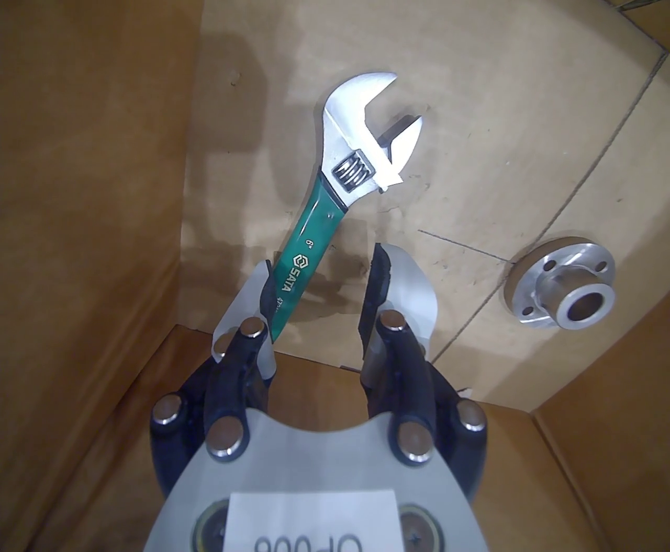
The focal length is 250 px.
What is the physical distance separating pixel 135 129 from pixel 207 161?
3.7 cm

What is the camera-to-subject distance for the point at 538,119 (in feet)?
0.304

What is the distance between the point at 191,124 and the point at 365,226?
0.278ft

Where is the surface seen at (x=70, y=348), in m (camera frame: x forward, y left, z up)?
(0.071, 0.077, -0.025)

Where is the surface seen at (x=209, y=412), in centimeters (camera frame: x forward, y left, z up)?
(6.2, 3.0, -3.7)

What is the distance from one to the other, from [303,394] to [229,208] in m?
0.114

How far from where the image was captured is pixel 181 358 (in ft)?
0.466

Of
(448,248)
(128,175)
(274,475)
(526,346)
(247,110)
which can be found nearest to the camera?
(274,475)

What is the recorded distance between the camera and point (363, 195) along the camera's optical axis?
11.0cm

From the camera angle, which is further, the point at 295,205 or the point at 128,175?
the point at 295,205

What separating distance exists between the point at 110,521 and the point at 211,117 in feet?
0.520

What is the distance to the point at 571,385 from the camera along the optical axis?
16.8 cm

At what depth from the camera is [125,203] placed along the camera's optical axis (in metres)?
0.078

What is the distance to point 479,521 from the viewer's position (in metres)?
0.120

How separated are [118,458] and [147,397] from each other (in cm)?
2.8

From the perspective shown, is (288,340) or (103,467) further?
(288,340)

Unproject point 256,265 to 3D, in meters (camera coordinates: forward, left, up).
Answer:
(0.132, 0.037, 0.000)

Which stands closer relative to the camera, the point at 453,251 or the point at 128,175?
the point at 128,175

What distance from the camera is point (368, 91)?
0.296 feet

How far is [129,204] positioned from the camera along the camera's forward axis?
7.9cm

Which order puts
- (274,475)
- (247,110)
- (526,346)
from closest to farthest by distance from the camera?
(274,475)
(247,110)
(526,346)

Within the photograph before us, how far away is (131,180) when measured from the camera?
7.7cm

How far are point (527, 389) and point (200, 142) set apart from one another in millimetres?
260
